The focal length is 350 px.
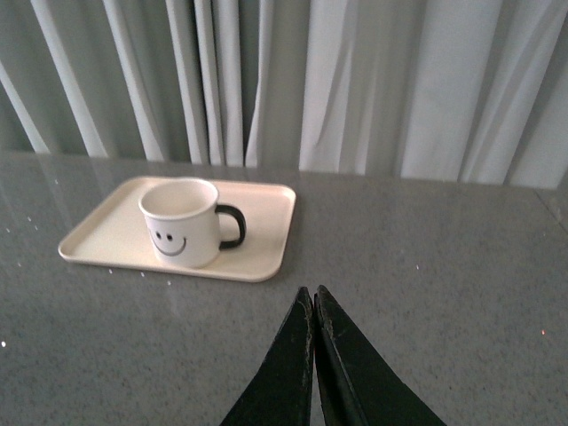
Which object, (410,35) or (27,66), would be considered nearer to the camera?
(410,35)

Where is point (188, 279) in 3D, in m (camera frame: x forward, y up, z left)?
(0.436, -0.076, 0.118)

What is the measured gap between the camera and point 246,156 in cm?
68.8

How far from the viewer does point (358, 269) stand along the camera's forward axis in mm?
450

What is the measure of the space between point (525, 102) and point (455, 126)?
0.323 ft

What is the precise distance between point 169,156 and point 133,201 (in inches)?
7.06

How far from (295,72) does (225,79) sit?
119 mm

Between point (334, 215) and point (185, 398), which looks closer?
point (185, 398)

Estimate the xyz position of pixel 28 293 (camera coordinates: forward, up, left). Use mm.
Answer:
(416, -91, 304)

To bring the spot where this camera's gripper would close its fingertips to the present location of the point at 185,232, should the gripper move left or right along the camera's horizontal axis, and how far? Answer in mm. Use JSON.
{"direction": "left", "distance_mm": 122}

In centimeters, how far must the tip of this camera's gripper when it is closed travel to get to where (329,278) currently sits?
34.3

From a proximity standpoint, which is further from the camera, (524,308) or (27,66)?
(27,66)

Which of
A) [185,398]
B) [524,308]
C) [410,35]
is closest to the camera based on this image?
[185,398]

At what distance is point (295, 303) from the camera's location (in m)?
0.088

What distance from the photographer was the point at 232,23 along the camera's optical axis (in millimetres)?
544

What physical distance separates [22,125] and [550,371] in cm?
98.1

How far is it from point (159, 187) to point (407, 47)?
42.4 centimetres

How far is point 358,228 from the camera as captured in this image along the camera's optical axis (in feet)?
1.708

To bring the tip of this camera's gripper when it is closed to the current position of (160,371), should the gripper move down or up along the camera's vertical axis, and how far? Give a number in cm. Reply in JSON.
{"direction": "down", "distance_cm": 12.4}

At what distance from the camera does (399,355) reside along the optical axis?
1.141ft

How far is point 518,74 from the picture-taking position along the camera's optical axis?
500 millimetres

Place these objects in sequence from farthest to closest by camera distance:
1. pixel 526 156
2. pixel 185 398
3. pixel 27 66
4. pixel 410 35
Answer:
pixel 27 66
pixel 526 156
pixel 410 35
pixel 185 398

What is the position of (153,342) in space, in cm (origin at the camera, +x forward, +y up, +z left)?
(36.0, -12.8, 13.5)

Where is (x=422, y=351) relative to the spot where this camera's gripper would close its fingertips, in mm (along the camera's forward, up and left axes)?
(250, -112, -130)

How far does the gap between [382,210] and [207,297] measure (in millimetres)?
307

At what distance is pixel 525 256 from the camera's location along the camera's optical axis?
1.538 feet

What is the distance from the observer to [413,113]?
1.901 ft
